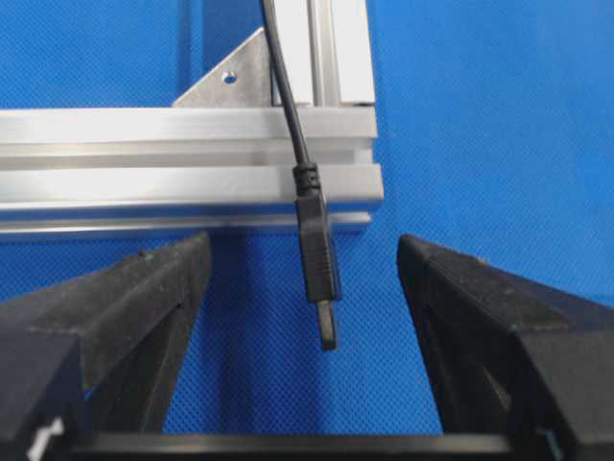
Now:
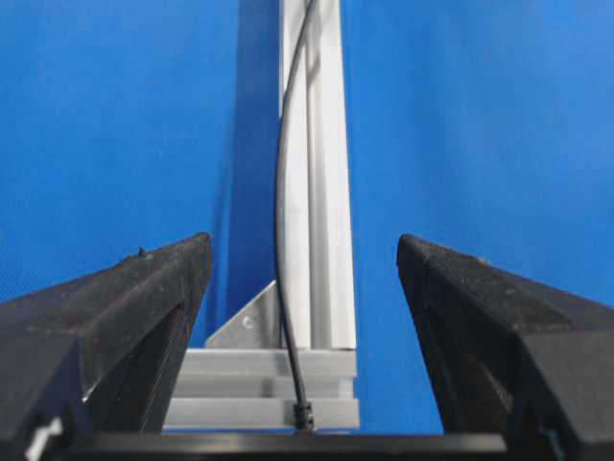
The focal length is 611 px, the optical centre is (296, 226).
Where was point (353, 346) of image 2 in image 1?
[370, 99]
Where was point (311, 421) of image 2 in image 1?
[317, 186]
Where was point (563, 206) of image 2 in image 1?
out of view
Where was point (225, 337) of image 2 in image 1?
[201, 95]
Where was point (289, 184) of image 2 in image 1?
out of view
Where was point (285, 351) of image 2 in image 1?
[280, 110]
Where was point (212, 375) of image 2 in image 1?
[184, 140]
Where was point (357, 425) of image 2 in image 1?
[381, 196]
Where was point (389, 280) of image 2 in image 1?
[413, 39]
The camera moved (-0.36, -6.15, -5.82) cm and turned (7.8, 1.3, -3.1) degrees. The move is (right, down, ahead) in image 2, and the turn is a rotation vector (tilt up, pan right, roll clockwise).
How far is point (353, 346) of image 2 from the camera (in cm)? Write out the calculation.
In image 1: (370, 99)
Lens distortion: small
Corrected for the turn = (370, 99) rotated by (-7.8, -1.3, 3.1) degrees = (359, 188)
Disparity in y = 188 − 346 = -158 px
Pixels from centre = 188 − 226 = -38 px
Depth = (focal length × move down − pixels from centre × move ahead) / disparity = (611 × (-6.15) − (-38) × (-5.82)) / (-158) = (-3757.65 − 221.16) / (-158) = -3978.81 / (-158) = 25.2 cm
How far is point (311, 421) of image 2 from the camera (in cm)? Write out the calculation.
In image 1: (317, 186)
Lens distortion: small
Corrected for the turn = (317, 186) rotated by (-7.8, -1.3, 3.1) degrees = (303, 270)
Disparity in y = 270 − 421 = -151 px
Pixels from centre = 270 − 226 = 44 px
Depth = (focal length × move down − pixels from centre × move ahead) / disparity = (611 × (-6.15) − 44 × (-5.82)) / (-151) = (-3757.65 − (-256.08)) / (-151) = -3501.57 / (-151) = 23.2 cm
